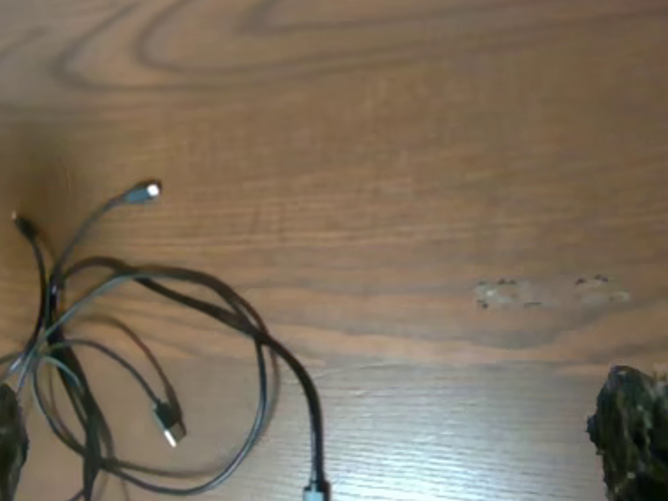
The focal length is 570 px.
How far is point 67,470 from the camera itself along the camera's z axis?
1.539 feet

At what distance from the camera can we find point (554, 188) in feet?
1.10

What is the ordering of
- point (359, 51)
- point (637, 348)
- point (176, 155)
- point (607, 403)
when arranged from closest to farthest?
point (607, 403) < point (637, 348) < point (359, 51) < point (176, 155)

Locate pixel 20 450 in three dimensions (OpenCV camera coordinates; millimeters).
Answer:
(-54, 35, 96)

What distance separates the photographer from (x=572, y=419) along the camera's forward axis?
332 mm

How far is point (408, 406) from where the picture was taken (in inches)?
14.39

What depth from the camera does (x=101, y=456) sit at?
0.46 m

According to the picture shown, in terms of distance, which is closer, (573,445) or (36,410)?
(573,445)

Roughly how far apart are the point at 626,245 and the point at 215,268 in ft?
0.87

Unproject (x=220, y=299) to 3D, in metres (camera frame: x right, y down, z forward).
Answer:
(-0.084, 0.036, 0.416)

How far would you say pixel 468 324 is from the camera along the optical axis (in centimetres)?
35.3

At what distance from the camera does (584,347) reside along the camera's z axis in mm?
330

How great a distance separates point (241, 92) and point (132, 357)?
0.734ft

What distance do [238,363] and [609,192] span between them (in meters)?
0.26

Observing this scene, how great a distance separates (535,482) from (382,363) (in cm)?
10.8

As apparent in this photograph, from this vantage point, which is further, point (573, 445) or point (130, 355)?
point (130, 355)

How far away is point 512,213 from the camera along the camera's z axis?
34.4 cm

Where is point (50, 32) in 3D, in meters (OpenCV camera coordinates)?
(-0.255, -0.196, 0.484)

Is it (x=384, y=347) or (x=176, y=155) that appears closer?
(x=384, y=347)

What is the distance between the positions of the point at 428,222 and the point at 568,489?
0.17 metres

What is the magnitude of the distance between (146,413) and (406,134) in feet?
0.94

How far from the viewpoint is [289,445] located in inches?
15.57

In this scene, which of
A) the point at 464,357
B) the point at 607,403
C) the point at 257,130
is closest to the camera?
the point at 607,403
